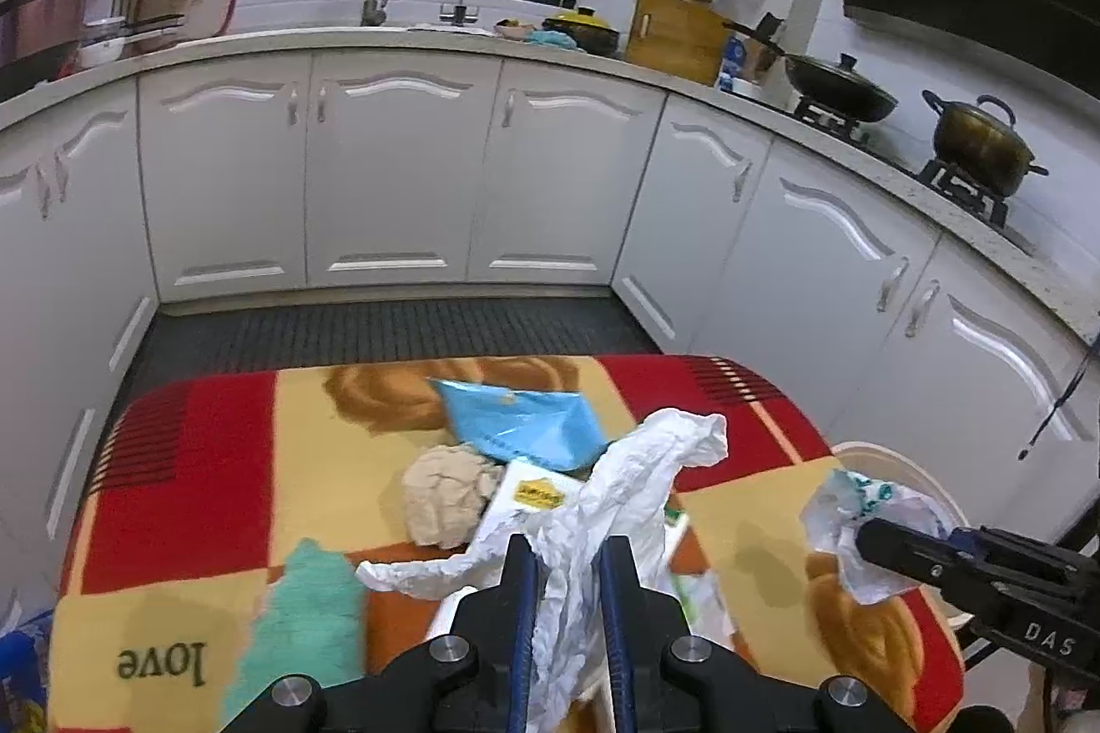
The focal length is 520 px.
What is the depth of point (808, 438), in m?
0.431
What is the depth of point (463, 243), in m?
1.343
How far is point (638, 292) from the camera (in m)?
1.466
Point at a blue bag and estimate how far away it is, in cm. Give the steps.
Position in the image: (542, 429)
Endpoints: (449, 420), (603, 435)
Size in pixels = sqrt((603 - 449)^2 + (435 - 420)^2) = 155 px
Physical size: about 8.7 cm
Distance = focal length * physical size / size in pixels = 520 * 8.7 / 155 = 29.2 cm
